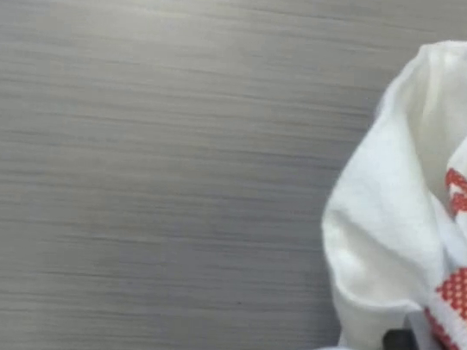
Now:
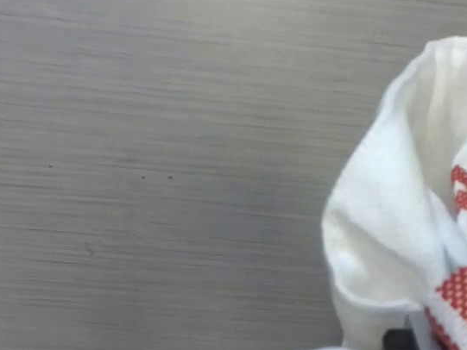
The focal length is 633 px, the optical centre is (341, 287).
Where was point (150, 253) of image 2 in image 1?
out of view
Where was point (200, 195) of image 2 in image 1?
[10, 208]
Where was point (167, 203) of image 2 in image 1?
out of view
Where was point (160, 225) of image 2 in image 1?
out of view
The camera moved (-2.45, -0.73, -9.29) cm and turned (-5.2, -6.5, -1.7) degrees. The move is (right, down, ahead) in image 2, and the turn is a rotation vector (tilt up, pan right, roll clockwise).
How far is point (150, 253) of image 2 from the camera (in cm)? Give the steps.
Same point in image 1: out of view, so can't triangulate
Depth by eye ≈ 37.3 cm
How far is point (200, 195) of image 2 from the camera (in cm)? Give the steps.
Same point in image 1: (10, 208)
Lens distortion: small
Corrected for the turn = (10, 208) rotated by (5.2, 6.5, 1.7) degrees = (96, 146)
Parallax in x = 96 - 200 = -104 px
Pixels from centre = 96 - 341 = -245 px
Depth = (focal length × move right - pixels from centre × move ahead) / parallax = (633 × (-2.45) - (-245) × (-9.29)) / (-104) = (-1550.85 - 2276.05) / (-104) = -3826.9 / (-104) = 36.8 cm
